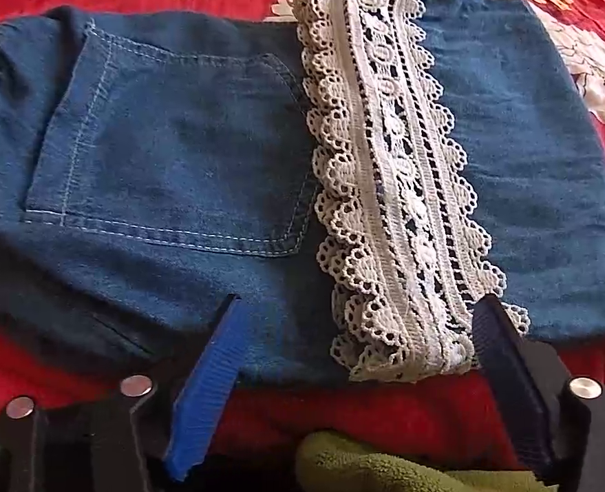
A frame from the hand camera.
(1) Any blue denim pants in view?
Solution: yes
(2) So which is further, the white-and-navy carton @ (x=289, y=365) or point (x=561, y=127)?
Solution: no white-and-navy carton visible
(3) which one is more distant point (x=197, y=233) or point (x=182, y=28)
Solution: point (x=182, y=28)
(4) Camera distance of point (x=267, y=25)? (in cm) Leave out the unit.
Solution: 19.3
